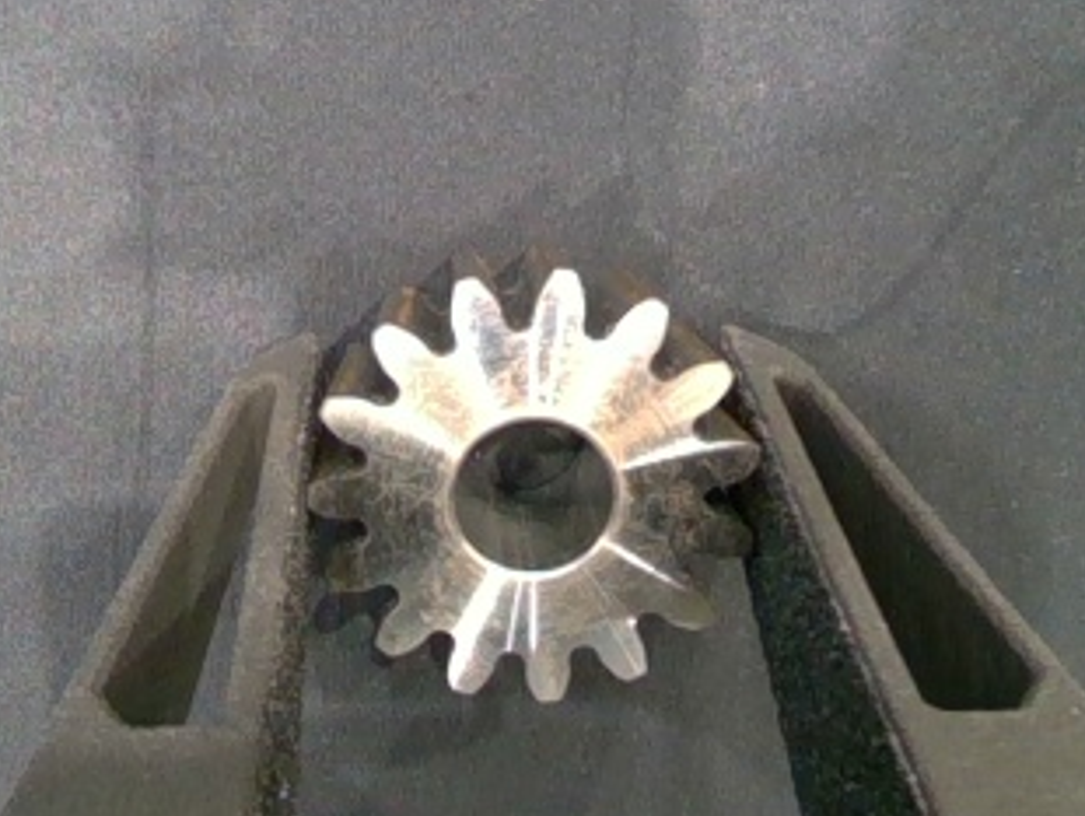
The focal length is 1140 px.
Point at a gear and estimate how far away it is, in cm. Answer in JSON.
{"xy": [561, 544], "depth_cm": 11.0}
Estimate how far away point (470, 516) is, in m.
0.111
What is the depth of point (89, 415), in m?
0.129
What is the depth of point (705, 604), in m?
0.109
